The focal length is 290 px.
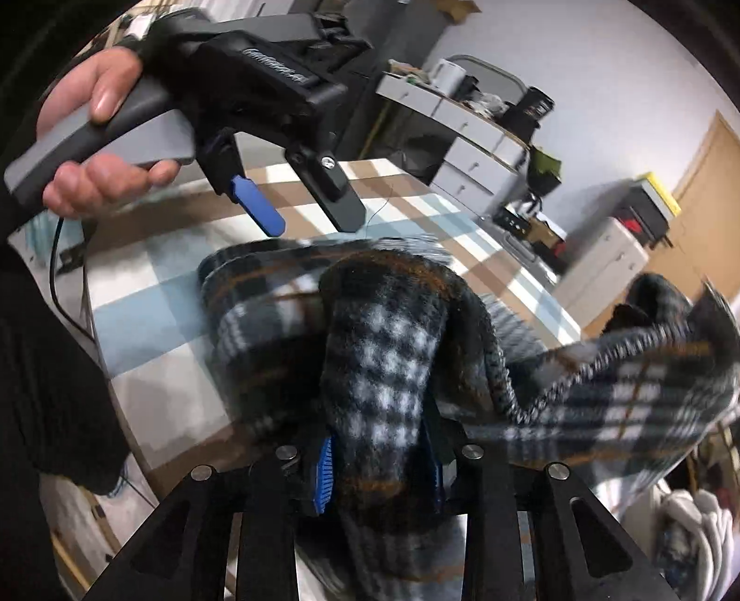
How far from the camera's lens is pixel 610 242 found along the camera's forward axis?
0.942m

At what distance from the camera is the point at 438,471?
0.223 feet

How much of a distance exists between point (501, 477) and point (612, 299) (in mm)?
1456

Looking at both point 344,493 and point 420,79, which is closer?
point 344,493

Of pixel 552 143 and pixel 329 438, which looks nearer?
pixel 329 438

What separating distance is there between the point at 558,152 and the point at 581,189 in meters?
0.257

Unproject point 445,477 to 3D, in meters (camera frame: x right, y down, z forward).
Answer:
(0.020, 0.048, 0.066)

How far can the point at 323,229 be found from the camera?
0.335m

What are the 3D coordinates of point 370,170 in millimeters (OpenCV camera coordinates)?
(-1, -241, 499)

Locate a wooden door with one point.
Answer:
(708, 193)

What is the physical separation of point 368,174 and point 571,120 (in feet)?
5.042

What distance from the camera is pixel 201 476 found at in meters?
0.060

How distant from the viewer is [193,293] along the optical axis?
20.7cm

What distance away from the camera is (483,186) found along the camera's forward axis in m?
1.233

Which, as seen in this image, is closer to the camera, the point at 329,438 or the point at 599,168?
the point at 329,438

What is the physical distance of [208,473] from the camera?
2.41 inches

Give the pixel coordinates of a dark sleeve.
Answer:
(43,395)

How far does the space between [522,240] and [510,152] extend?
46.3 cm

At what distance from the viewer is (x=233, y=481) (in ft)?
0.213
